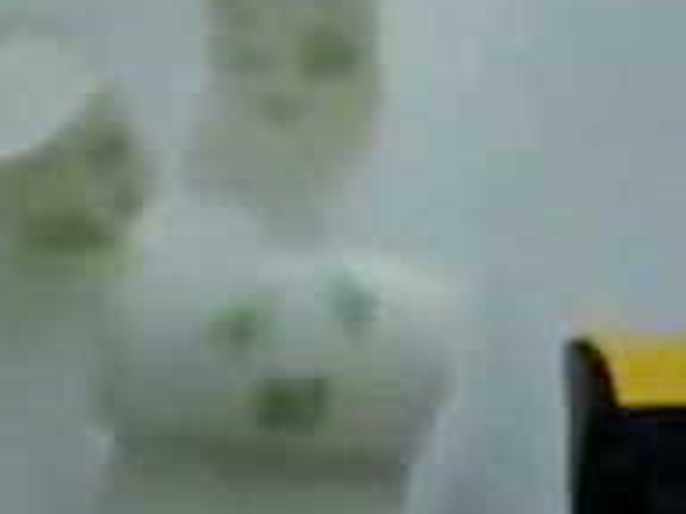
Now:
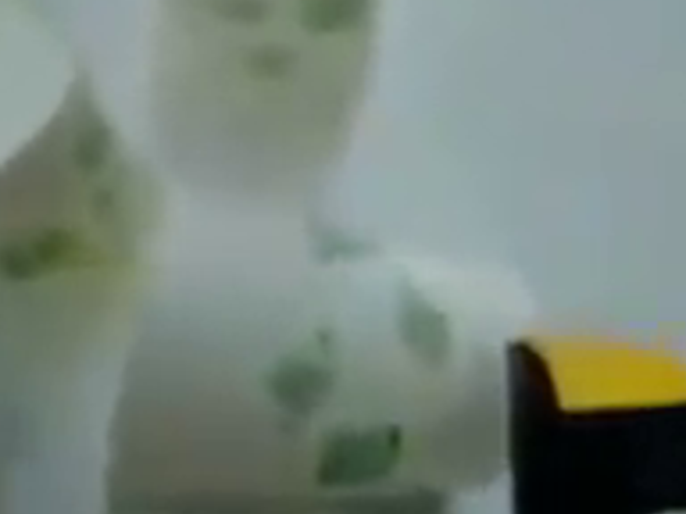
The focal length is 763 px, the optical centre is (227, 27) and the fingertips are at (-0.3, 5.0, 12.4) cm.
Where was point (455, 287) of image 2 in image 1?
[397, 282]
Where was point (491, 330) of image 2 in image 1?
[420, 319]
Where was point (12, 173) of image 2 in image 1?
[23, 168]
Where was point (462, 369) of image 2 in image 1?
[384, 346]
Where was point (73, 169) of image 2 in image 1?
[85, 170]
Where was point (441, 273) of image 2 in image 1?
[389, 269]
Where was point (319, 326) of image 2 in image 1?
[265, 299]
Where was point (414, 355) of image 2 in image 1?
[342, 332]
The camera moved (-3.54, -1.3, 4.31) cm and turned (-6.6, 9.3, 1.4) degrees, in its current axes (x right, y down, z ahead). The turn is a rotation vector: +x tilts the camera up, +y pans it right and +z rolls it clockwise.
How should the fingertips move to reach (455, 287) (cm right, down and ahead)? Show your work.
Same point in image 1: (397, 282)
Lens distortion: significant, but it mostly cancels in the depth
Corrected for the turn = (397, 282) rotated by (6.6, -9.3, -1.4) degrees = (272, 180)
Disparity in x = 272 - 455 = -183 px
Pixels from centre = 272 - 227 = 45 px
Depth = (focal length * move right - pixels from centre * move ahead) / disparity = (763 * (-3.54) - 45 * 4.31) / (-183) = (-2701.02 - 193.95) / (-183) = -2894.97 / (-183) = 15.8 cm
Right of the camera: about 5.1 cm
Down from the camera: about 5.8 cm
From the fingertips = (right, down, depth) - fingertips = (5.1, 5.8, 15.8) - (-0.3, 5.0, 12.4) = (5.4, 0.8, 3.4) cm
Between the fingers? no
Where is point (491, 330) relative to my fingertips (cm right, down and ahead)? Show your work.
Same point in image 1: (420, 319)
Lens distortion: significant, but it mostly cancels in the depth
Corrected for the turn = (420, 319) rotated by (6.6, -9.3, -1.4) degrees = (293, 213)
Disparity in x = 293 - 491 = -198 px
Pixels from centre = 293 - 227 = 66 px
Depth = (focal length * move right - pixels from centre * move ahead) / disparity = (763 * (-3.54) - 66 * 4.31) / (-198) = (-2701.02 - 284.46) / (-198) = -2985.48 / (-198) = 15.1 cm
Right of the camera: about 5.8 cm
Down from the camera: about 6.6 cm
From the fingertips = (right, down, depth) - fingertips = (5.8, 6.6, 15.1) - (-0.3, 5.0, 12.4) = (6.1, 1.6, 2.7) cm
Between the fingers? no
